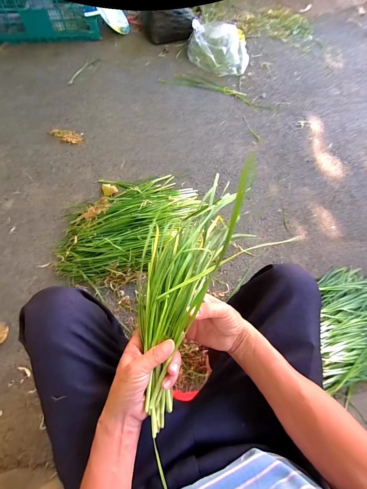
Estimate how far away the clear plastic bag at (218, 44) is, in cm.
121.3
